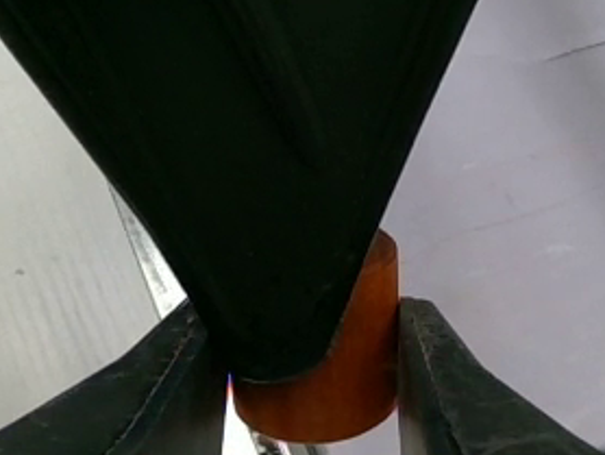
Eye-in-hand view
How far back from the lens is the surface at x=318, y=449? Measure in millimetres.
The camera is 313 mm from the surface at x=318, y=449.
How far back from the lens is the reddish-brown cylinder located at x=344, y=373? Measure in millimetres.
The camera is 135 mm from the reddish-brown cylinder located at x=344, y=373.
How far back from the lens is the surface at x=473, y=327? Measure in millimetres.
The camera is 363 mm from the surface at x=473, y=327.
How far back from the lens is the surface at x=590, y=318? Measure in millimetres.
The camera is 395 mm from the surface at x=590, y=318.
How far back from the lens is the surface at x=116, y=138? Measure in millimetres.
The camera is 107 mm from the surface at x=116, y=138.
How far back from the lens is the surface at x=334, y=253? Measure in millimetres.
The camera is 118 mm from the surface at x=334, y=253.
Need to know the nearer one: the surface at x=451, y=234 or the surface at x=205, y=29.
The surface at x=205, y=29 is closer to the camera.
